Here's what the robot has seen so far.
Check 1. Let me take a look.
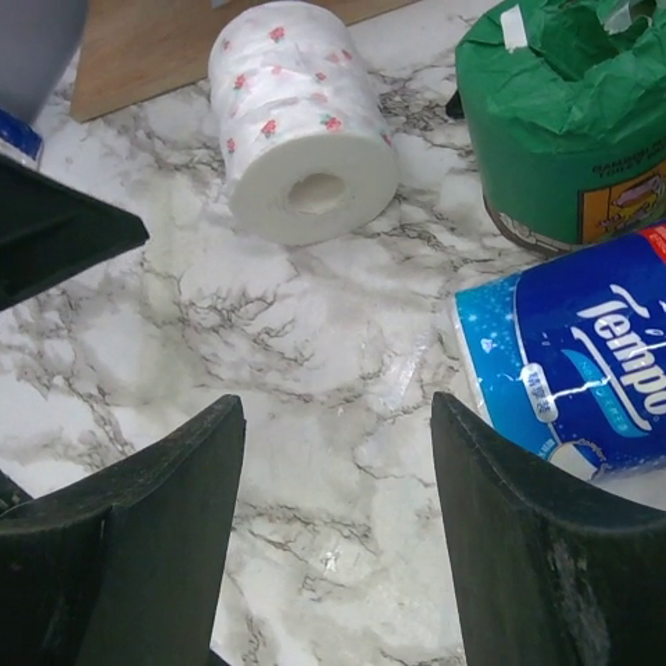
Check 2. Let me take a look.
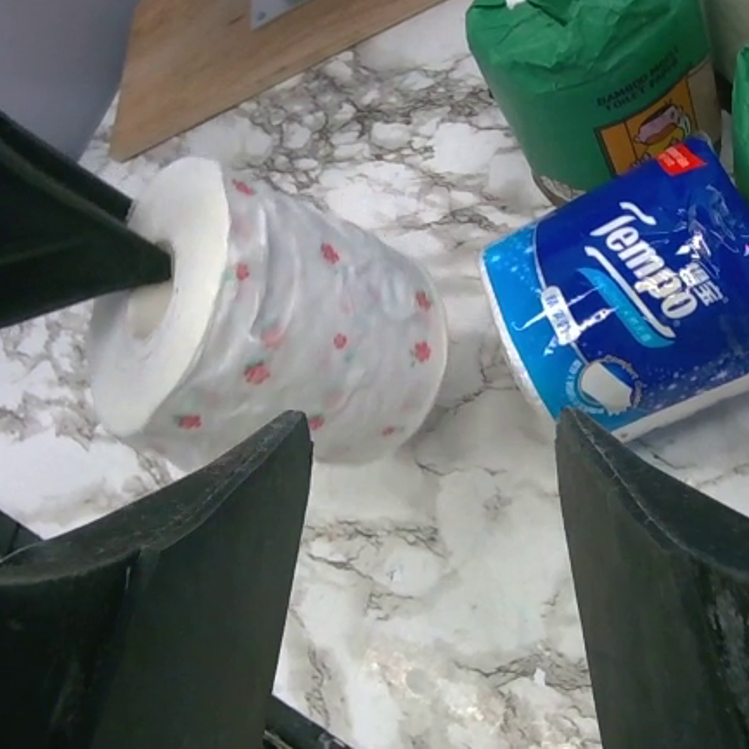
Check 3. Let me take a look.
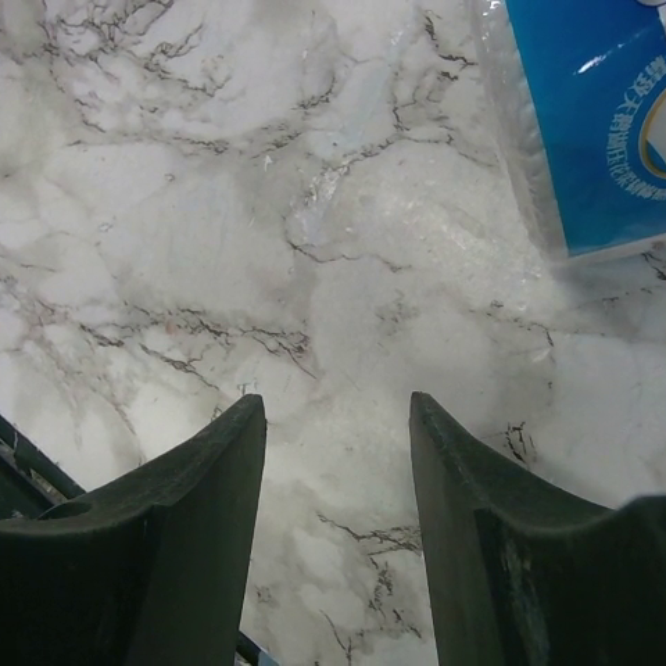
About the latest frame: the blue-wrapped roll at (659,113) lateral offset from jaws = 2.2 inches to the right.
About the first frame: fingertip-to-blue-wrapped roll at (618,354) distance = 5.0 inches.
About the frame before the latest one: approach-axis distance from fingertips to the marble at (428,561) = 2.5 inches.
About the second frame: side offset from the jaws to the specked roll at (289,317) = 2.1 inches to the left.
